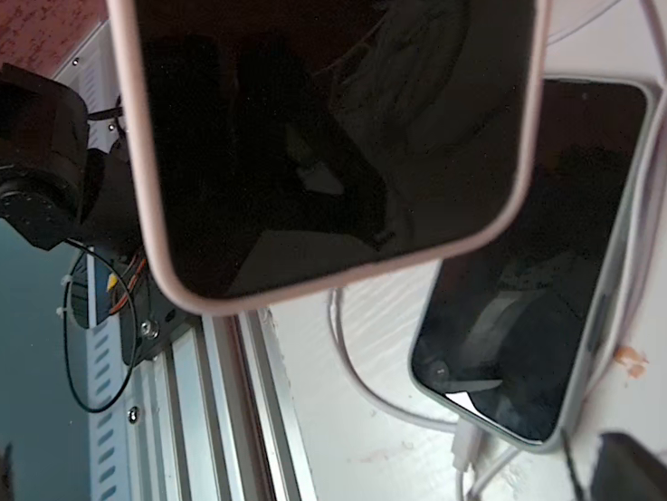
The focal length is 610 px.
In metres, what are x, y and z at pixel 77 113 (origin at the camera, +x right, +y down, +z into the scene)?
(-0.168, -0.084, 0.380)

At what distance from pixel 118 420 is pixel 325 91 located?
0.379 m

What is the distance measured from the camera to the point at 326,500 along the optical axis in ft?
1.046

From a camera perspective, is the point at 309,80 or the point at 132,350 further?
the point at 132,350

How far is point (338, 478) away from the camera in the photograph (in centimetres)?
31.7

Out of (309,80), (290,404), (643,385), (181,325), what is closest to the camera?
(309,80)

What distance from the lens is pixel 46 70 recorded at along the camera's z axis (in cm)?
68.6

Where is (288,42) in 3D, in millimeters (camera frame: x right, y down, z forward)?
(-7, -32, 94)

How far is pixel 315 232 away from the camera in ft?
0.361

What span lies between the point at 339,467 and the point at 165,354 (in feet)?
0.514

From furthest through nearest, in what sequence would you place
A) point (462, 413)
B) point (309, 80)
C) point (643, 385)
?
point (462, 413)
point (643, 385)
point (309, 80)

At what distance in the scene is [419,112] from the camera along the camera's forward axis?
0.108 m

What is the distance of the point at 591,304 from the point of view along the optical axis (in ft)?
0.832

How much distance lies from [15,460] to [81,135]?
0.259 meters

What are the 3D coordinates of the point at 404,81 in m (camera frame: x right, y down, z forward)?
(0.012, -0.028, 0.105)

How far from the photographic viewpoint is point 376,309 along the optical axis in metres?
0.327

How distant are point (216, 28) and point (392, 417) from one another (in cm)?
24.5

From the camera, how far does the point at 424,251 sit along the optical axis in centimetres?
12.0

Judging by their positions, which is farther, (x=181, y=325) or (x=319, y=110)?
(x=181, y=325)

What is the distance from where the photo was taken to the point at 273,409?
35.5 cm

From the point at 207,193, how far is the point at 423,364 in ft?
0.680

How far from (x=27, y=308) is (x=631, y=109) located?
507mm
